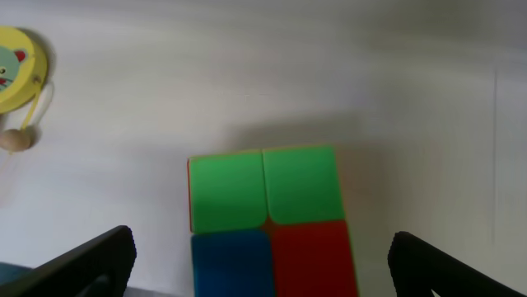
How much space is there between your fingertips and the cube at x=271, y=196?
1.5 cm
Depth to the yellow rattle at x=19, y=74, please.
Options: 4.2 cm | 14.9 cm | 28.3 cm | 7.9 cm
14.9 cm
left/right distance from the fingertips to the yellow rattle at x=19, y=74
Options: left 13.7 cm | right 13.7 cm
left 13.7 cm
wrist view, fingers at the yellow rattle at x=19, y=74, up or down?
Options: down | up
up
